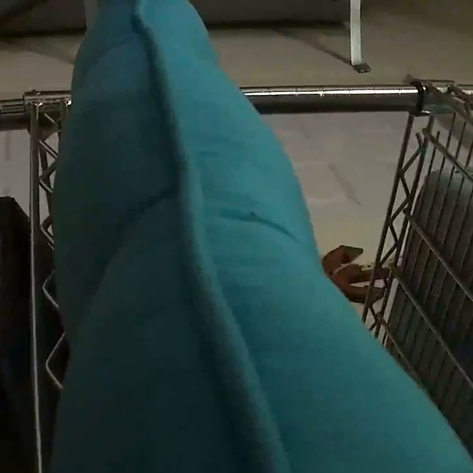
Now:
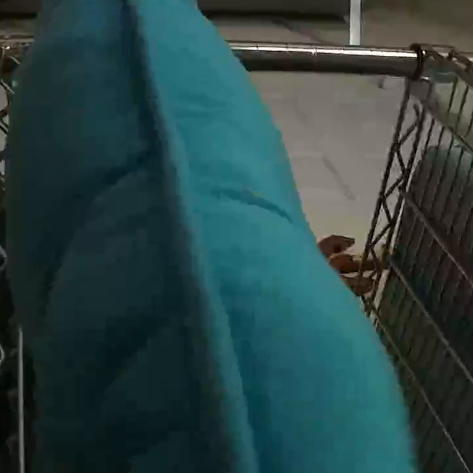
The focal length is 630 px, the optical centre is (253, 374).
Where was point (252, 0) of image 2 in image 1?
[253, 10]
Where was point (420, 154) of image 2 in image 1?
[423, 179]
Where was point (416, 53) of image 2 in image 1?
[416, 89]
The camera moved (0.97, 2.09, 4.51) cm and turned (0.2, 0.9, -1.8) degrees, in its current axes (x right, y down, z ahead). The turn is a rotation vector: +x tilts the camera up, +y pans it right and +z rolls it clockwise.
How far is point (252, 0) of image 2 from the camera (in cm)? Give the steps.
In image 1: (253, 10)
Lens distortion: too large to triangulate
Depth ≈ 205.8 cm
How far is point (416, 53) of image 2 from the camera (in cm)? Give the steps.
In image 1: (416, 89)
Lens distortion: too large to triangulate
Depth ≈ 53.7 cm
